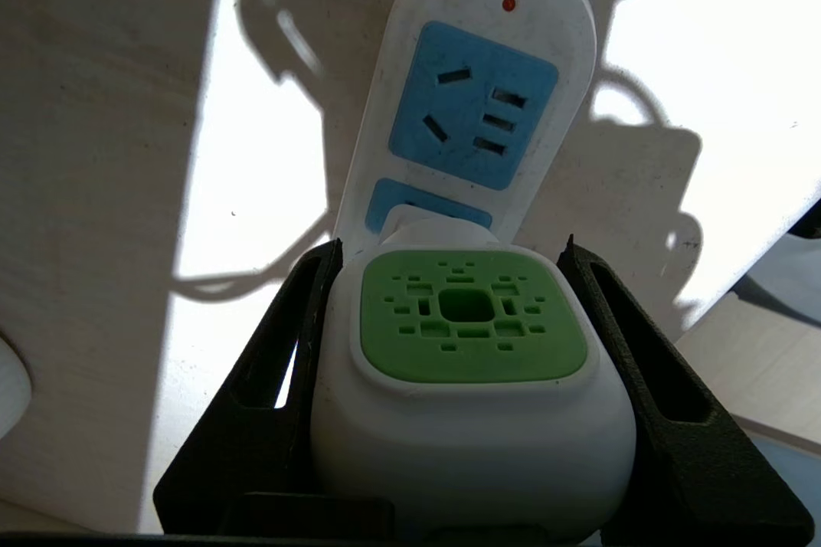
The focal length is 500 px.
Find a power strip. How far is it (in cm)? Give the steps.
Pixel: (470, 109)
Edges: (368, 102), (557, 151)
Size in the image = sqrt((557 - 368)^2 + (151 - 102)^2) = 195 px
Actual size ≈ 5.4 cm
Distance = focal length * actual size / size in the image = 500 * 5.4 / 195 = 13.8 cm
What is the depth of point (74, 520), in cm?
37.8
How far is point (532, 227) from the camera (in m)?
0.18
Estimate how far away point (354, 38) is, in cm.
15.8
